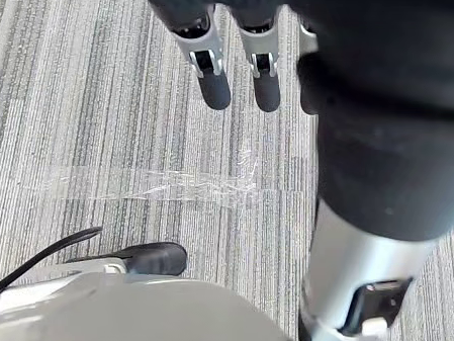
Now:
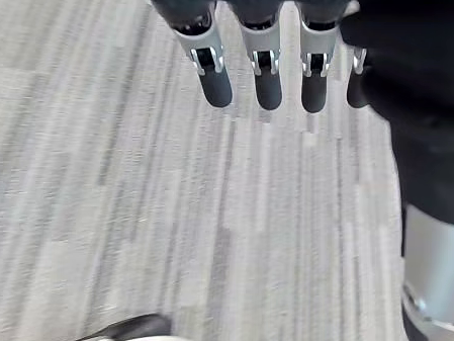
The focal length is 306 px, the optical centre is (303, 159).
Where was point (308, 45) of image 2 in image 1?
on the gripper
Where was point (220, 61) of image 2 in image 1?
on the gripper
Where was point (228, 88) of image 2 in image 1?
on the gripper
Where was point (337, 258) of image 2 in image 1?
hidden
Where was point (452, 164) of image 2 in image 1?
on the gripper
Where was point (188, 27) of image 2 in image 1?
on the gripper
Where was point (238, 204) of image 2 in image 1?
hidden
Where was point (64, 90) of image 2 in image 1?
out of view
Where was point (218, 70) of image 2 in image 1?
on the gripper
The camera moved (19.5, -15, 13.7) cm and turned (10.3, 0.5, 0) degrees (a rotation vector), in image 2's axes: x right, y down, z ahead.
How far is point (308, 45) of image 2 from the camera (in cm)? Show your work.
Match in image 1: it moves with the camera, so can't triangulate
Depth by eye: about 10.9 cm
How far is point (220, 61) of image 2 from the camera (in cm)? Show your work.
Match in image 1: it moves with the camera, so can't triangulate
Depth by eye: about 14.1 cm
